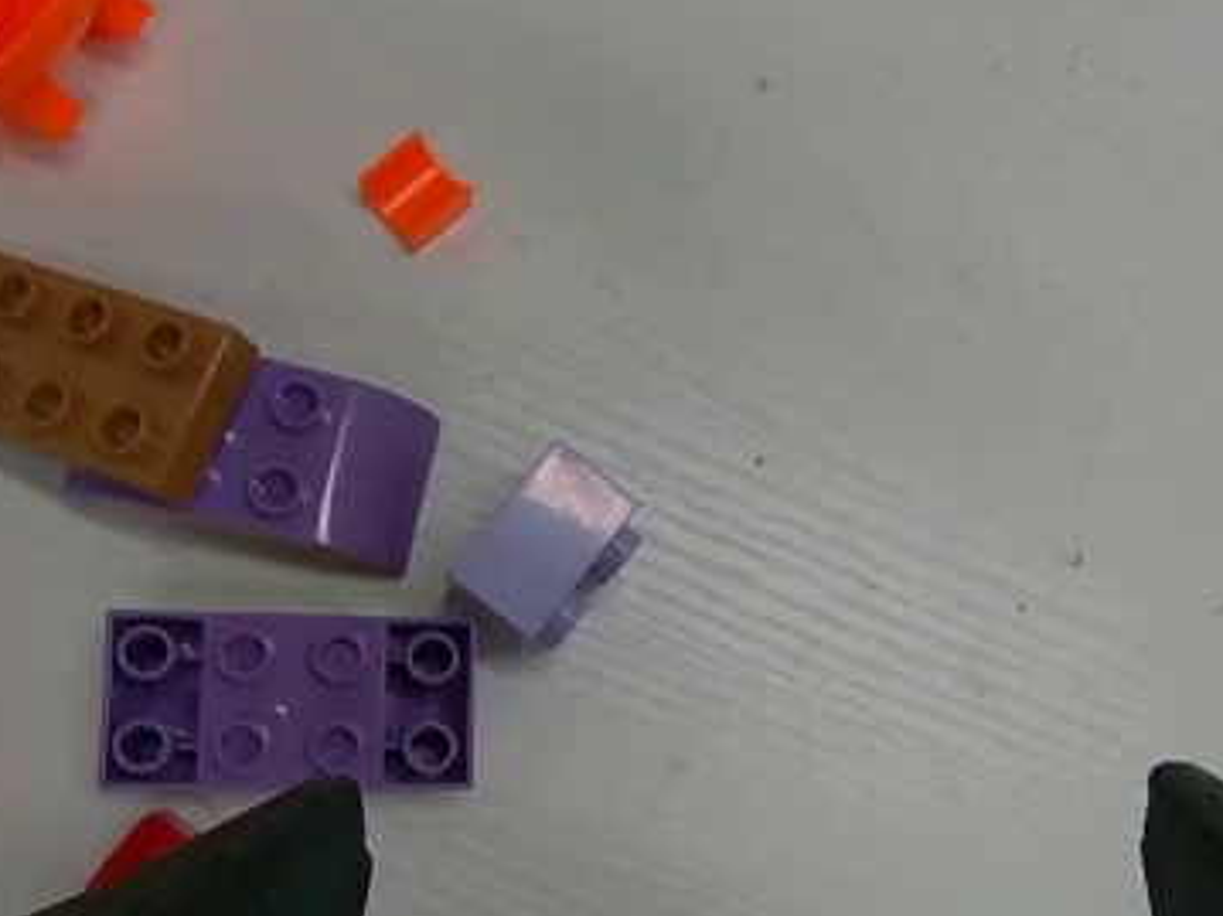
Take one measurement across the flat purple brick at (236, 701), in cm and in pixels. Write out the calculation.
True size ≈ 6.3 cm
Endpoints: (105, 699), (472, 706)
Size in pixels = √((472 - 105)² + (706 - 699)²) = 367 px
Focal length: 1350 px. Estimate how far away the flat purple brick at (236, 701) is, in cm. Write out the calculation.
Depth = focal length × true size / size in pixels = 1350 × 6.3 / 367 = 23.2 cm
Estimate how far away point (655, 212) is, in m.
0.284
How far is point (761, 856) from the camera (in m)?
0.276
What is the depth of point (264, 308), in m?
0.262
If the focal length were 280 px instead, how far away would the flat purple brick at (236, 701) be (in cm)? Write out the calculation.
Depth = focal length × true size / size in pixels = 280 × 6.3 / 367 = 4.8 cm
